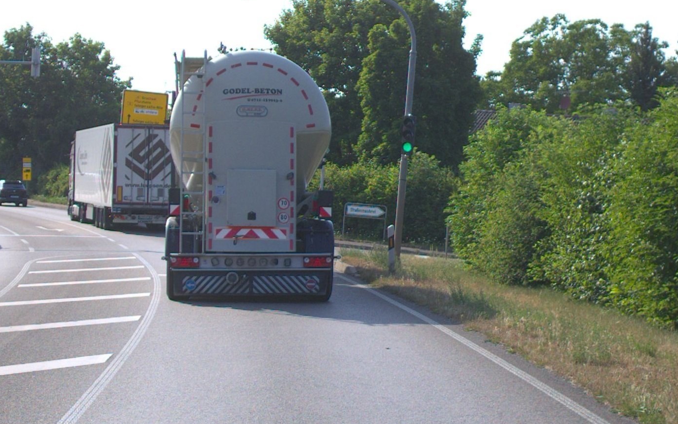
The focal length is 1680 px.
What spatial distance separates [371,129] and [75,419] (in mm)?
56979

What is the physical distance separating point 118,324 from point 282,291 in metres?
4.76

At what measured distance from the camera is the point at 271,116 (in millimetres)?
24882

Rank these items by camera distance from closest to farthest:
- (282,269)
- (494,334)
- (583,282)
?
(494,334) < (282,269) < (583,282)

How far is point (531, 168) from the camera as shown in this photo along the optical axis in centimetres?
3310

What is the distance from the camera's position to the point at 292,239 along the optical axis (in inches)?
973

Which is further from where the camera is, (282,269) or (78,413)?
(282,269)

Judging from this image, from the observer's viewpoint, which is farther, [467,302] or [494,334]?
[467,302]

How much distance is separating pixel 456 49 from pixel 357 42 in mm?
6541

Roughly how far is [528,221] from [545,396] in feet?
57.9

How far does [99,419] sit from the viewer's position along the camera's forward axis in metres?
11.7

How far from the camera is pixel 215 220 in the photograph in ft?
84.7

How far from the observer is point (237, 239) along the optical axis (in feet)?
80.9

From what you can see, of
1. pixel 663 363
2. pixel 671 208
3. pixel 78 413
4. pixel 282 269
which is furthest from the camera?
pixel 282 269

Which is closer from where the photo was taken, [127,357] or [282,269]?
[127,357]

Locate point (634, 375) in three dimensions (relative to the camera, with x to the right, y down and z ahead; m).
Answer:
(2.60, 1.43, 14.80)

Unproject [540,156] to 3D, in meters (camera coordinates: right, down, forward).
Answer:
(3.93, -1.06, 32.73)

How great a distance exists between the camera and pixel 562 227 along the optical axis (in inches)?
1198

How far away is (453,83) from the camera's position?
6373 centimetres

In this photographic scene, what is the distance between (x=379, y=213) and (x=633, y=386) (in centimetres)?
4687

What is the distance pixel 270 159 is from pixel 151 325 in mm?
5005

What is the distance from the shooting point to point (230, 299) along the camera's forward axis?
84.0 feet

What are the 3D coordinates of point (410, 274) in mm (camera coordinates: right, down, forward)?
(1380, 1199, 32343)
